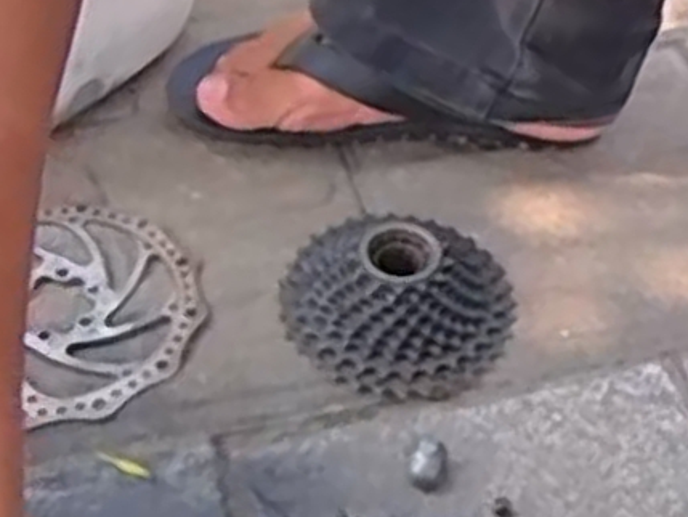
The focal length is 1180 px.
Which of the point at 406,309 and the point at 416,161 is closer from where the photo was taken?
the point at 406,309

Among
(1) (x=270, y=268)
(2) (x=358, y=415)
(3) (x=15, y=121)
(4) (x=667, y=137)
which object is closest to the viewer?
(3) (x=15, y=121)

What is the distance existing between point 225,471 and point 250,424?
0.031 metres

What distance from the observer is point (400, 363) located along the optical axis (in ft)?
1.955

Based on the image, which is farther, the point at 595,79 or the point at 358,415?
the point at 595,79

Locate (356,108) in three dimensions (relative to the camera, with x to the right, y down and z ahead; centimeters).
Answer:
(0.8, -8.8, 68.8)

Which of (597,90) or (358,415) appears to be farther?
(597,90)

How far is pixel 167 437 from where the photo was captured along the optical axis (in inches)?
22.50

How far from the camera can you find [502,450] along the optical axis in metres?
0.575

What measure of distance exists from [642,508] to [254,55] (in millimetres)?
352

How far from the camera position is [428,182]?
27.68 inches

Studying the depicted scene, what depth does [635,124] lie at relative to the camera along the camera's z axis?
29.73 inches

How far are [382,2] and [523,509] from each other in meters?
0.279

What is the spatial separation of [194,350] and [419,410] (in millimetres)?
121

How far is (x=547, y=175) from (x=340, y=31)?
6.17 inches

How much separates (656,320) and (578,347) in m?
0.051

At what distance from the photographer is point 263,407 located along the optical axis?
0.590 m

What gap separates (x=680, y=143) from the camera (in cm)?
74.5

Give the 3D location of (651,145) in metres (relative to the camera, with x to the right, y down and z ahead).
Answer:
(0.194, -0.071, 0.744)

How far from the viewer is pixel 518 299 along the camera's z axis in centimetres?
64.0

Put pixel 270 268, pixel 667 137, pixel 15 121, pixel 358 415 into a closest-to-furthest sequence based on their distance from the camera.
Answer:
1. pixel 15 121
2. pixel 358 415
3. pixel 270 268
4. pixel 667 137

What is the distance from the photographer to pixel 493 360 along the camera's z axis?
1.995 feet

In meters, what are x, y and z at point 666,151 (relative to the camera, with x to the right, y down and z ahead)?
(0.202, -0.067, 0.739)
